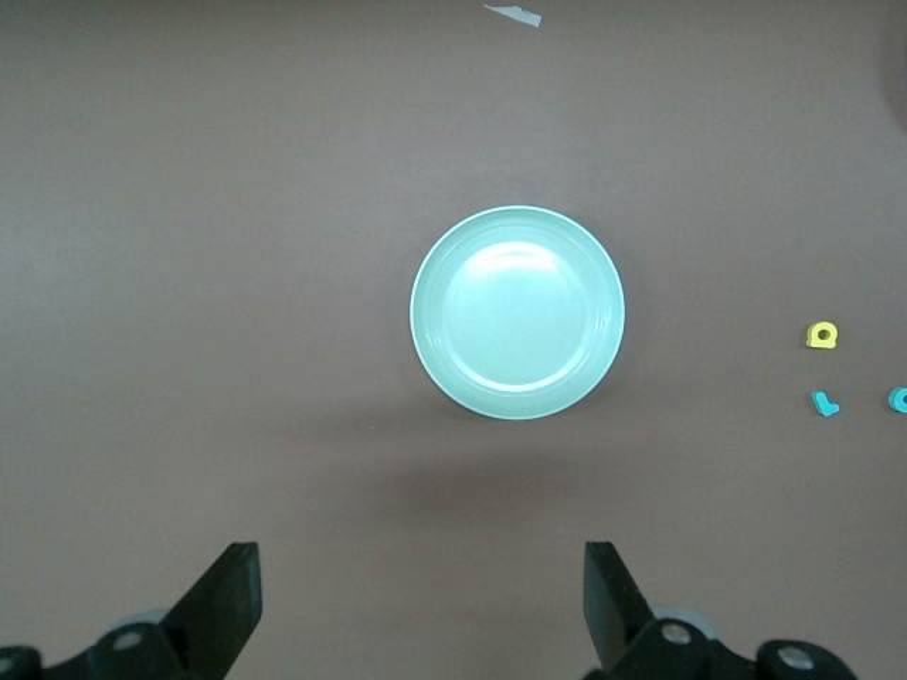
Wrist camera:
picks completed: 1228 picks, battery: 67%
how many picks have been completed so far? 1228 picks
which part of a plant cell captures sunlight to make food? the chloroplast
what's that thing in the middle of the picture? it's a pale green plate.
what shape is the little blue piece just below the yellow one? it's shaped roughly like a letter l.
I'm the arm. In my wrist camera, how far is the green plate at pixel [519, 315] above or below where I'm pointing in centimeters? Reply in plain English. Target offset 6.0 cm up.
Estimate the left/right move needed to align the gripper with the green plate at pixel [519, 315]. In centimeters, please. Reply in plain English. Just about 6.8 cm to the right.
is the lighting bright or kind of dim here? kind of dim
